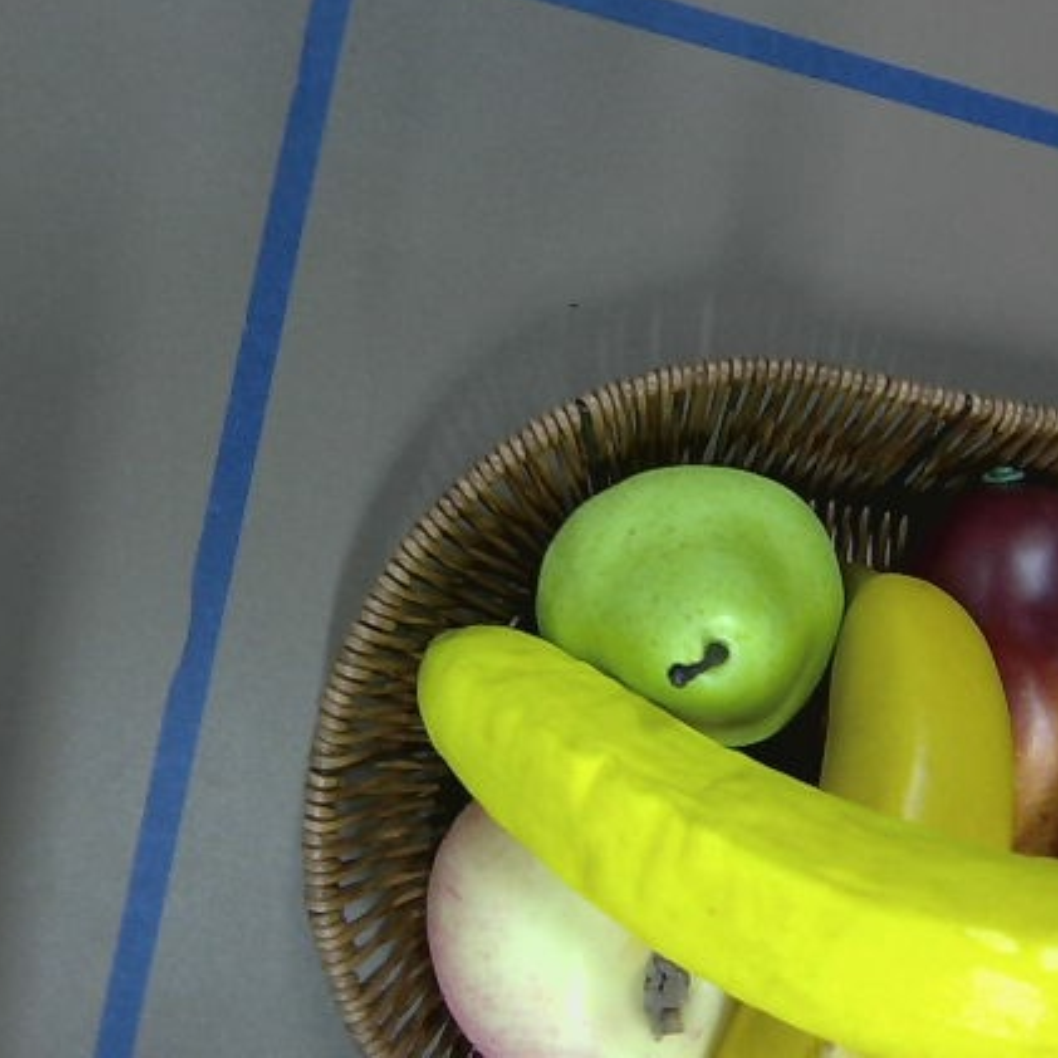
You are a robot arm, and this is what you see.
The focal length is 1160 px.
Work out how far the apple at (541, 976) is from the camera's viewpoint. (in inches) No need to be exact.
The depth is 10 inches.

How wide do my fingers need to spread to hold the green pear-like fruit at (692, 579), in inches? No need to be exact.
3 inches or so.

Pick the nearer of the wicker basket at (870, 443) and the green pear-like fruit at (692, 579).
The green pear-like fruit, it seems.

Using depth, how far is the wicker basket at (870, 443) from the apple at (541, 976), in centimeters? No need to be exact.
About 16 centimeters apart.

